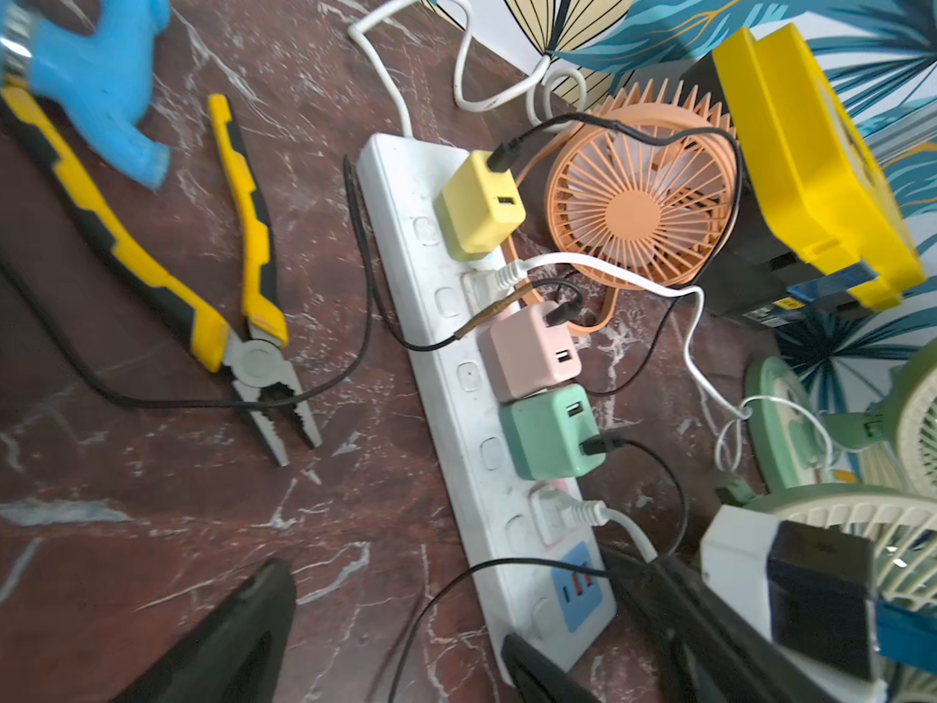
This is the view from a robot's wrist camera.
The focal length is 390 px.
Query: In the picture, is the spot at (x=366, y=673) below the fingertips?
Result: Yes.
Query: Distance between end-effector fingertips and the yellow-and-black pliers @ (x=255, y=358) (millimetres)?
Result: About 133 millimetres.
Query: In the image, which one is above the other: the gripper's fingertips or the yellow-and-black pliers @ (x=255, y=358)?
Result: The yellow-and-black pliers @ (x=255, y=358).
